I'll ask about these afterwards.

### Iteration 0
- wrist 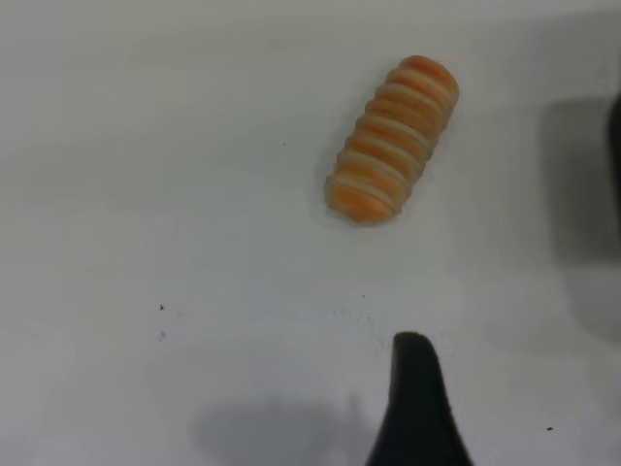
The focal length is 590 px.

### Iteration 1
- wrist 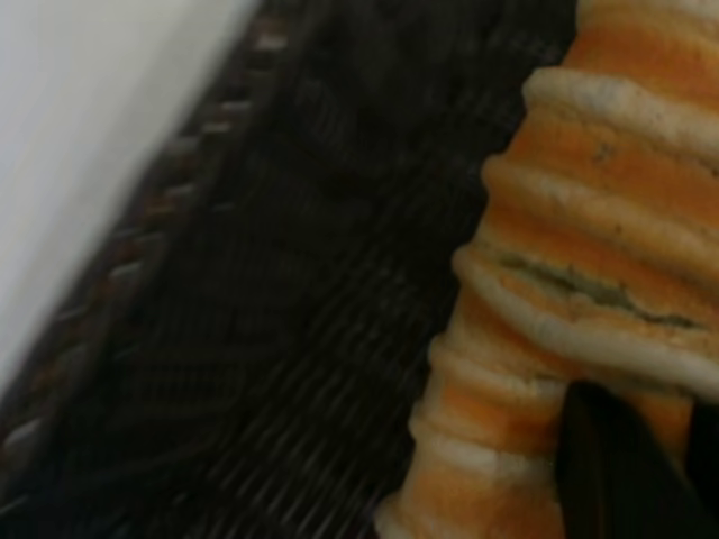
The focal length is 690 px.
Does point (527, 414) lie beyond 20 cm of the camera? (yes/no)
No

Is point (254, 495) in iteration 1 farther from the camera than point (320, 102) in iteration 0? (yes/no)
No

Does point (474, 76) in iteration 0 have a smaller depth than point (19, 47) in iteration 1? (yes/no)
No

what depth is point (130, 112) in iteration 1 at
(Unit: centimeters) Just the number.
27.1

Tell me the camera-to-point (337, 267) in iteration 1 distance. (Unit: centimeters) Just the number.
25.2

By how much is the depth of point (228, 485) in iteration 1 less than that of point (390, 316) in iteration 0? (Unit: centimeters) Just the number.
20.1

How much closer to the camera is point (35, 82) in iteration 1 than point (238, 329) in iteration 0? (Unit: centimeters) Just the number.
17.2

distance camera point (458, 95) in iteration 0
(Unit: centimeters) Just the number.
49.1

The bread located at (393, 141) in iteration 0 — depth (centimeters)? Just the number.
45.4

